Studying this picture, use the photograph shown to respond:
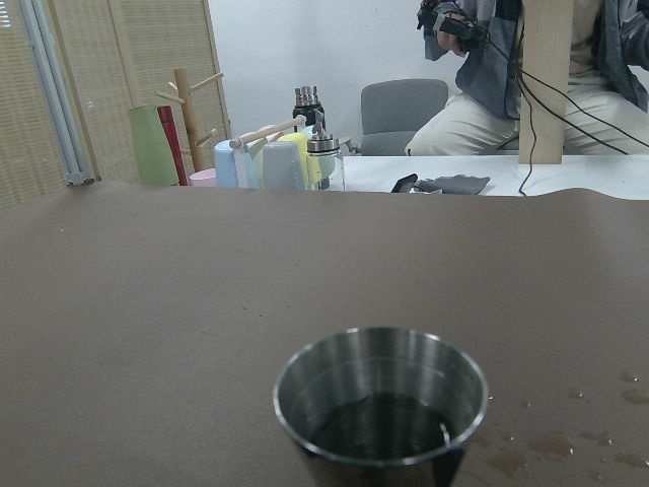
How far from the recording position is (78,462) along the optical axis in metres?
0.249

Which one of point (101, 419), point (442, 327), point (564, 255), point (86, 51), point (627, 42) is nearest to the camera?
point (101, 419)

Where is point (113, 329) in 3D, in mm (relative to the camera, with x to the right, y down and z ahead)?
(-170, 66, 377)

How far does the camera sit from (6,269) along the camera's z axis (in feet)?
1.733

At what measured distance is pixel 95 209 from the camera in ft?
2.388

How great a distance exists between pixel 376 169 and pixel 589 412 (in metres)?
1.002

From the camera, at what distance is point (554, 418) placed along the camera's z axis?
244mm

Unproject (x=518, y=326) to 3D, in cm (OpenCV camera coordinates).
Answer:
(13.3, 5.5, 32.5)

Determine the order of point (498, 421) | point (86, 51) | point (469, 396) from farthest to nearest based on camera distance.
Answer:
point (86, 51), point (498, 421), point (469, 396)

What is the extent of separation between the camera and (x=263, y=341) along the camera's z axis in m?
0.340

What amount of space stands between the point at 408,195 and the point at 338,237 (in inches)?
6.39

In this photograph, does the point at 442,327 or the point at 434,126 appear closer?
the point at 442,327

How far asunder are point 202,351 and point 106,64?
1526 millimetres

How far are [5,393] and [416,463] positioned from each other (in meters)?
0.326

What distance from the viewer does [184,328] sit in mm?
368

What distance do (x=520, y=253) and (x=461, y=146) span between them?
38.82 inches

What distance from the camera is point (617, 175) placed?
96.7 cm

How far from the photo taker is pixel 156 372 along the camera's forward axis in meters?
0.317

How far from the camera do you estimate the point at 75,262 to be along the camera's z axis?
1.728 feet

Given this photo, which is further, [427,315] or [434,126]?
[434,126]

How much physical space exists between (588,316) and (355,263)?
0.198 meters

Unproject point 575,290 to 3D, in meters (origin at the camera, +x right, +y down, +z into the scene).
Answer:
(0.191, 0.034, 0.360)

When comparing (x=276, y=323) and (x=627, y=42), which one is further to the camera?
(x=627, y=42)
